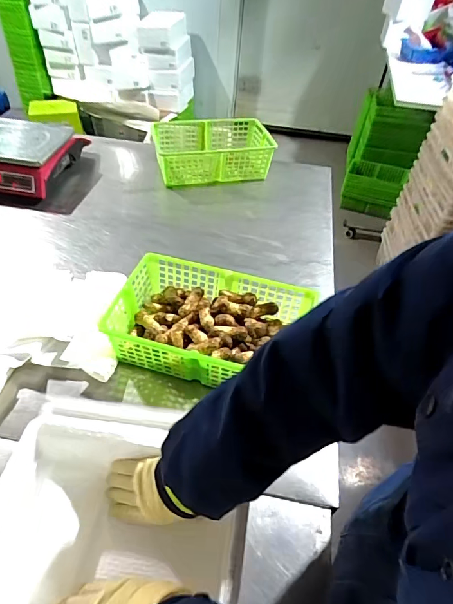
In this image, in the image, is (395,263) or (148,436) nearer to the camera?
(395,263)

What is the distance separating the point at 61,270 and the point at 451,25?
6.776 ft

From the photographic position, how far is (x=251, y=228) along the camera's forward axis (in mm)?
1026

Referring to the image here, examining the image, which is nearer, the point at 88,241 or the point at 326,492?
the point at 326,492

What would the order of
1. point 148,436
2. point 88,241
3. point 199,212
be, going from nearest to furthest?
1. point 148,436
2. point 88,241
3. point 199,212

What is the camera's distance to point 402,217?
1.790 m

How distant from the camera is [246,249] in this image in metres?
0.953

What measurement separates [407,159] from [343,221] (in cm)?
44.5

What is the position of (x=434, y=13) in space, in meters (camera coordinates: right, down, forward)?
(0.939, -1.304, 1.971)

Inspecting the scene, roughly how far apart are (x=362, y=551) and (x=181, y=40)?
2292mm

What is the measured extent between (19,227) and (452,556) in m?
1.037

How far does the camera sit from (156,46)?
2072mm

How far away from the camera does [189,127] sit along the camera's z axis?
3.802 ft

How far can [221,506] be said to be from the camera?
393 millimetres

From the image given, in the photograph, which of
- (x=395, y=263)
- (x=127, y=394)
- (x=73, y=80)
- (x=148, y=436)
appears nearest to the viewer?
(x=395, y=263)

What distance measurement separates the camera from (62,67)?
7.227 feet

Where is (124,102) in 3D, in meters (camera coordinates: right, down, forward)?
(-0.572, -1.101, 2.248)

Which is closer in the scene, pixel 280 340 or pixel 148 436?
pixel 280 340

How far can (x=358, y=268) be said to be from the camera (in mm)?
2115

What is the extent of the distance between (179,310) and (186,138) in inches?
26.13

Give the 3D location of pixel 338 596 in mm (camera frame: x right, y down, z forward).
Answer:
(122, 320, 406)

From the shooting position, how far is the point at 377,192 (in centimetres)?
223.1

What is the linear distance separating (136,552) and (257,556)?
16.3cm
